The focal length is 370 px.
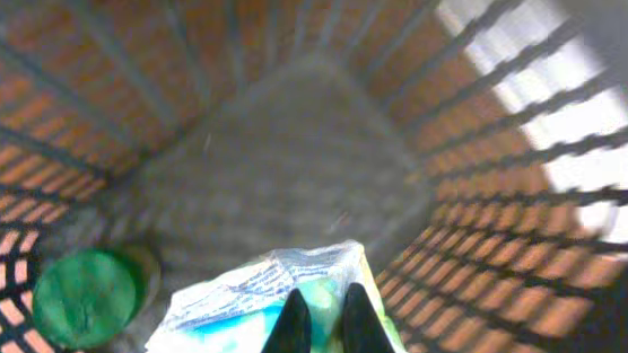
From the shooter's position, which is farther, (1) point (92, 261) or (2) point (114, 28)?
(1) point (92, 261)

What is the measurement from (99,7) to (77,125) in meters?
0.104

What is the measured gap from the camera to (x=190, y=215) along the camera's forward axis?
361 mm

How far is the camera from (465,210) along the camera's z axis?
0.320m

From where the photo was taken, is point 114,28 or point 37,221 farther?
point 37,221

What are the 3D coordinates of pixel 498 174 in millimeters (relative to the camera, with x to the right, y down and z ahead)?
(150, -2, 290)

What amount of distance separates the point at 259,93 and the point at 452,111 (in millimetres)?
191

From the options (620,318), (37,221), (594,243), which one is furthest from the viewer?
(37,221)

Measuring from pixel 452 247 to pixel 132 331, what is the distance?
0.294 meters

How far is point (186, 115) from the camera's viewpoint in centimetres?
35.0

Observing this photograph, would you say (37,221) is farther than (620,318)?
Yes

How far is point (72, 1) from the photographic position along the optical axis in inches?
6.74

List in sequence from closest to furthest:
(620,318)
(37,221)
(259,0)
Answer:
(620,318)
(259,0)
(37,221)

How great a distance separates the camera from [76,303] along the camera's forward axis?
0.261m

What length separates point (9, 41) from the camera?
17.0 centimetres

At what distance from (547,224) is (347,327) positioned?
0.721ft

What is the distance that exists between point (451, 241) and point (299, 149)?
0.570ft

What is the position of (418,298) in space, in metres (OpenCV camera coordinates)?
(0.077, 0.090, 0.267)

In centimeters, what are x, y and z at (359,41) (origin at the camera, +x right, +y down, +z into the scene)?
(4.4, -12.8, 34.5)

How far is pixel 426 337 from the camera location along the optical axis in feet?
0.733

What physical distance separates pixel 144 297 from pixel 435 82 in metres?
0.288

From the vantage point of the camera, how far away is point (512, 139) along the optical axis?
26.8cm

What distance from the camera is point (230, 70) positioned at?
32.8 cm
